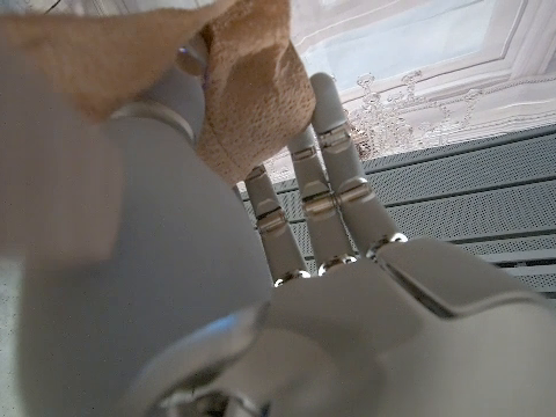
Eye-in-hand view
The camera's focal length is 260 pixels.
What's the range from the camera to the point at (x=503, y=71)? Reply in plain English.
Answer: The point at (x=503, y=71) appears at a camera distance of 13.6 in.
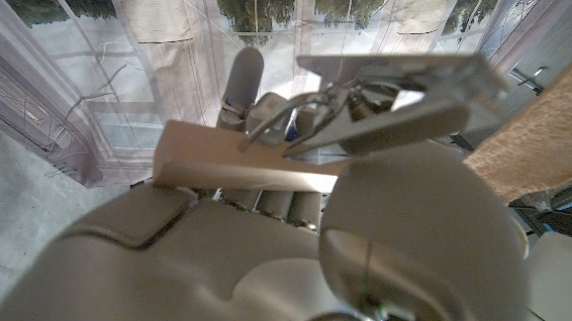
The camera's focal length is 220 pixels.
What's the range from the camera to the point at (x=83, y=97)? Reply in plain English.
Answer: The point at (x=83, y=97) appears at a camera distance of 21.5 in.
